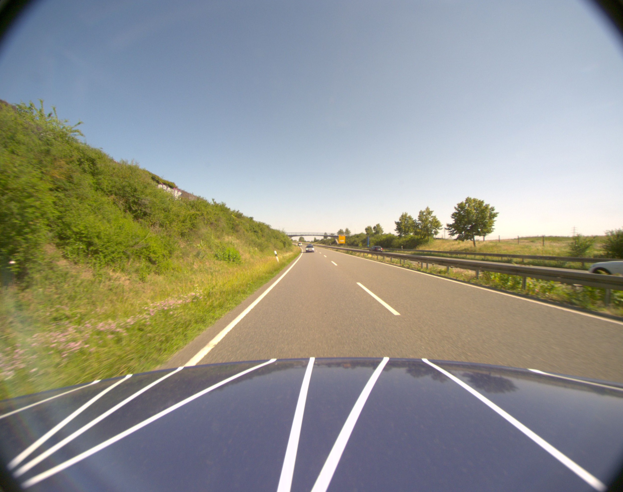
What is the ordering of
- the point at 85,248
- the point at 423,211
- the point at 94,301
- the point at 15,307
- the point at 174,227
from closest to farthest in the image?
the point at 15,307, the point at 94,301, the point at 85,248, the point at 174,227, the point at 423,211

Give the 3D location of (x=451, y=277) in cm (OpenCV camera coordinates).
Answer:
(663, 139, 1041)

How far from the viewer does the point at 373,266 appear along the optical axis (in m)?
16.1

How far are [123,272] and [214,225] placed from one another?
1522 cm

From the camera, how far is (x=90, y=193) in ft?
31.6

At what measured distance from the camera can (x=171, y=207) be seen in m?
14.9

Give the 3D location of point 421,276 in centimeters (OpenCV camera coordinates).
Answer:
(548, 139, 1099)

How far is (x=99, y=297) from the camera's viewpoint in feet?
20.7

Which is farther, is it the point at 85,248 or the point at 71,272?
the point at 85,248

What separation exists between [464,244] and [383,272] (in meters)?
31.1

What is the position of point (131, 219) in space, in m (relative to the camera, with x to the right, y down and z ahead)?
(-8.97, -1.41, 10.80)

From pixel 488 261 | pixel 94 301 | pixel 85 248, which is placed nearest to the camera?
pixel 94 301

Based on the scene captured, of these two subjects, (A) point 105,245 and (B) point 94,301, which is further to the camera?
(A) point 105,245

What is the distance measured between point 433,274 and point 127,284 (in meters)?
13.7

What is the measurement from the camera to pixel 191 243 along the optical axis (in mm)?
14305

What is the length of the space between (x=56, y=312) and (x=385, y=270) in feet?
44.2

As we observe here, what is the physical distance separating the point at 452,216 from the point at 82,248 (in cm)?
3653

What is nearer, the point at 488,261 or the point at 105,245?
the point at 105,245

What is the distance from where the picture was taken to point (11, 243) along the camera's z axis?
4.59 meters

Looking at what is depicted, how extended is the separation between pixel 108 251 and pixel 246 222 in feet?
94.6

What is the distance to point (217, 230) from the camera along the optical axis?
931 inches

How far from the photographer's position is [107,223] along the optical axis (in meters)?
9.29

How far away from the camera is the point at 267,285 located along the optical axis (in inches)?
370
